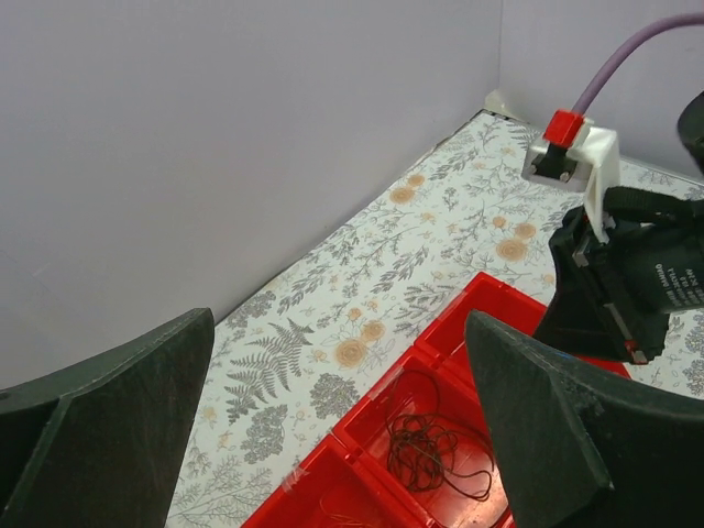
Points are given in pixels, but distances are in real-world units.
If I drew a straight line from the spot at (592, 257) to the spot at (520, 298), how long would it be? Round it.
About 8 inches.
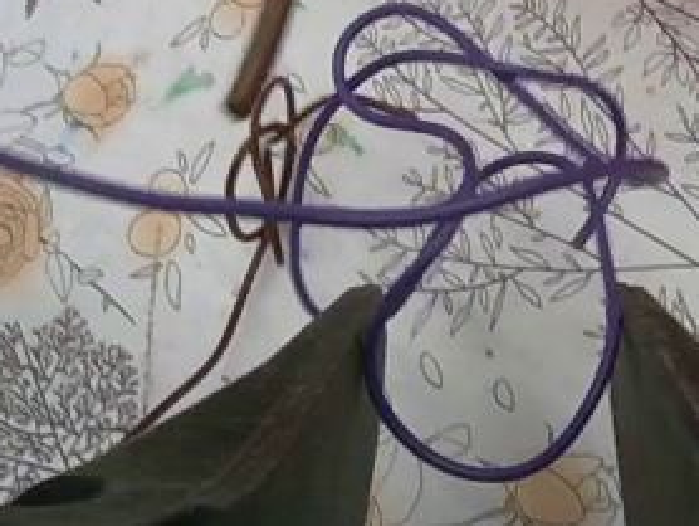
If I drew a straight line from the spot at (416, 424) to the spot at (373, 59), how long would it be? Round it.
About 3 inches.
